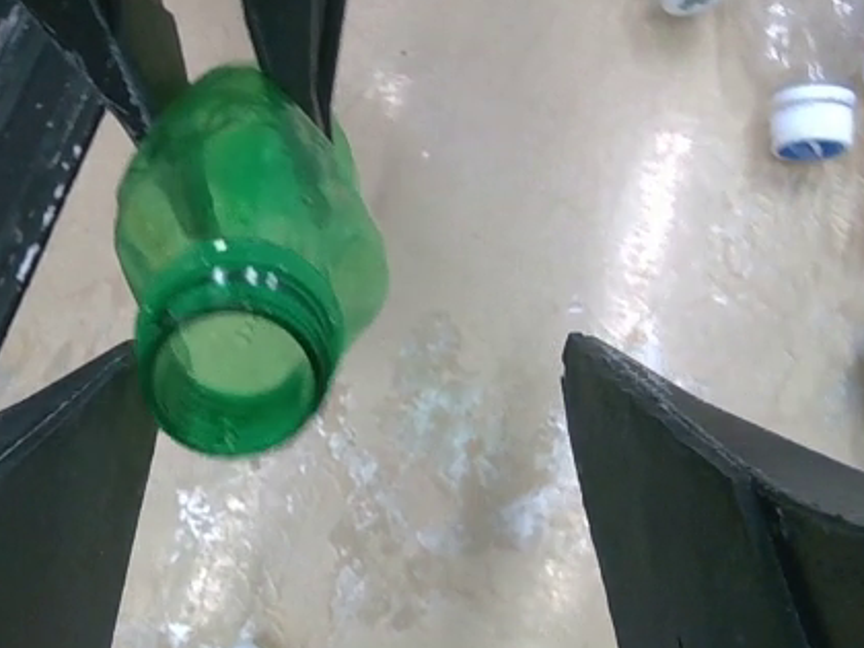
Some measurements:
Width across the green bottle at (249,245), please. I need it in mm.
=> approx. 50 millimetres
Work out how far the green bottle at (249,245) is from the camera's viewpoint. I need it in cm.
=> approx. 12.1 centimetres
